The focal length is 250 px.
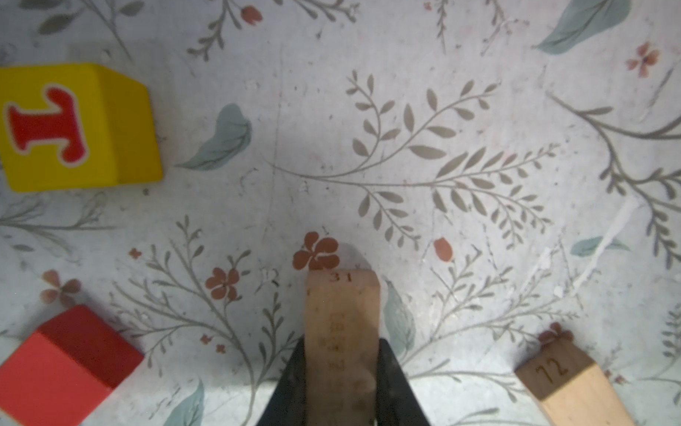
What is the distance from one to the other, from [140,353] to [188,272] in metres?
0.037

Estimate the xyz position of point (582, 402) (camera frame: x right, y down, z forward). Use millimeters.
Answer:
(91, 67, 94)

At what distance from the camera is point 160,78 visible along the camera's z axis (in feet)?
0.266

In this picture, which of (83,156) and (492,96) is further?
(492,96)

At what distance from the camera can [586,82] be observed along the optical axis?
88 millimetres

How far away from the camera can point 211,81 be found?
0.269 ft

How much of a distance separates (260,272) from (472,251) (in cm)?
8.1

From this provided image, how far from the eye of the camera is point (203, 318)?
9.5cm

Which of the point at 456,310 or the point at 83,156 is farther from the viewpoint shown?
the point at 456,310

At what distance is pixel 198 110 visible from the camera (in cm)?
8.3

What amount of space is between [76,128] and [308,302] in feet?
0.252

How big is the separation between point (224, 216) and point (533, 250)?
0.118 m

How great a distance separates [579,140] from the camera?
91 mm

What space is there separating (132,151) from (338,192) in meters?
0.063

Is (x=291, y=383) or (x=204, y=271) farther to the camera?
(x=204, y=271)

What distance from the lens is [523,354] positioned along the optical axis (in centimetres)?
10.5

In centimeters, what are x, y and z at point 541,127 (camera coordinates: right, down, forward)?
(7.3, -2.9, 9.0)

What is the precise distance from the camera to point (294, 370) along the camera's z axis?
0.248ft

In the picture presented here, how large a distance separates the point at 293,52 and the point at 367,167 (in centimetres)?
4.3

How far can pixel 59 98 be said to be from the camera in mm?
63

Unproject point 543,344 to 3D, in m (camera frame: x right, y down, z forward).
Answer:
(0.085, 0.052, 0.105)
